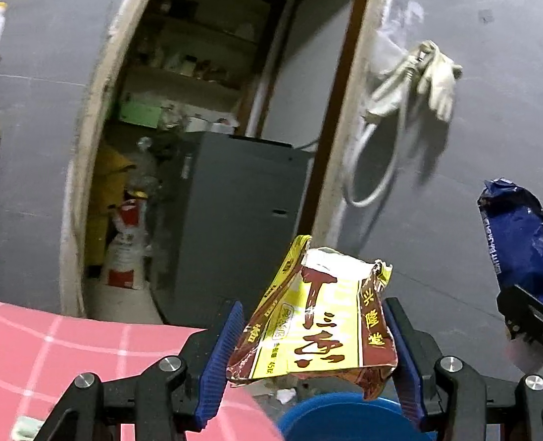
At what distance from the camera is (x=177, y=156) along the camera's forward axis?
4.199 ft

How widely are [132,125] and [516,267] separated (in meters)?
1.84

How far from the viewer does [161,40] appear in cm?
163.1

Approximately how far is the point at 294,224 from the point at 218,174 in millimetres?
417

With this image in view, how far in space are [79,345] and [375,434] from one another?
0.49 metres

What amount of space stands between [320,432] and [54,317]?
46.7 cm

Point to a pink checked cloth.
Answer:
(10, 369)

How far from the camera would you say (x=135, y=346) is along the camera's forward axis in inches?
13.87

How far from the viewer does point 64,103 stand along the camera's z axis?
521 millimetres

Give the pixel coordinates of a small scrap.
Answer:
(26, 430)

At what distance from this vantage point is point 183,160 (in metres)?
1.19

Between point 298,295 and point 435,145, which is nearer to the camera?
point 298,295

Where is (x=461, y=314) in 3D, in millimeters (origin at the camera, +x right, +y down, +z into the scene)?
(452, 228, 602)

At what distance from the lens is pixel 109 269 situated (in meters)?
1.47

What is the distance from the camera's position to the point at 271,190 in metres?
1.23

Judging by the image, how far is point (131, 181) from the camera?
1568 mm

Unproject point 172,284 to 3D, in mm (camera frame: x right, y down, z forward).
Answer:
(-398, 248, 1143)

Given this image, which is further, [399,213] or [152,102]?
[152,102]

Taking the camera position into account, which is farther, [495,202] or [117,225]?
[117,225]

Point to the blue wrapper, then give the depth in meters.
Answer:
(523, 244), 0.132 meters
